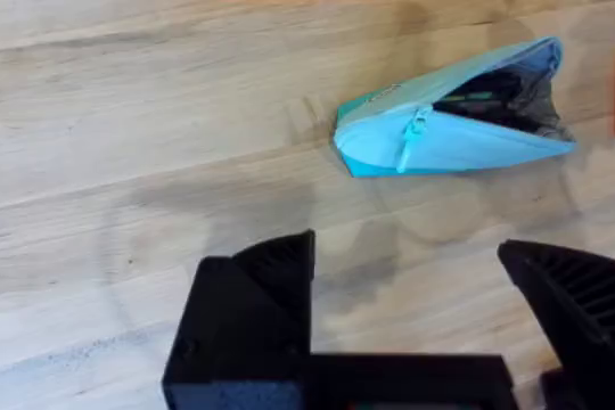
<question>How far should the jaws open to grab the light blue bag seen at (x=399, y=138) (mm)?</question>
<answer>102</answer>
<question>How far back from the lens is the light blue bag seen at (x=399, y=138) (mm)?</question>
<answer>376</answer>
